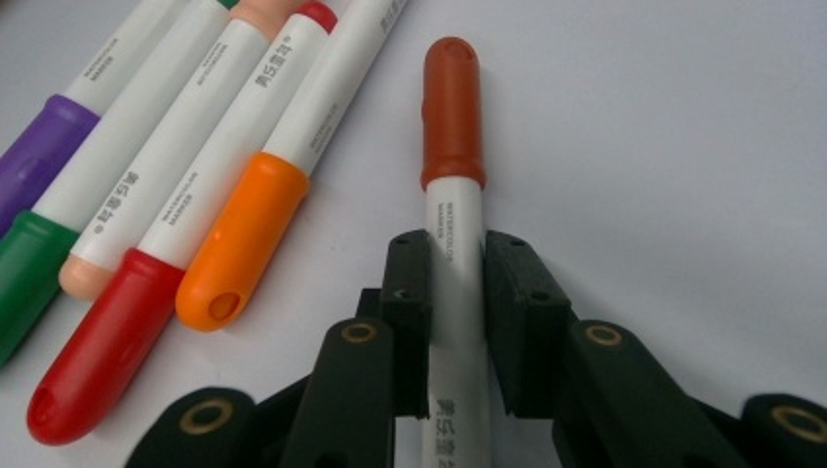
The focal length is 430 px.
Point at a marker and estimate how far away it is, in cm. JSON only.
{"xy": [238, 244], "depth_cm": 10.7}
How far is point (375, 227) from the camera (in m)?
0.12
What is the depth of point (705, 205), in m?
0.12
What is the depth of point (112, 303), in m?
0.10
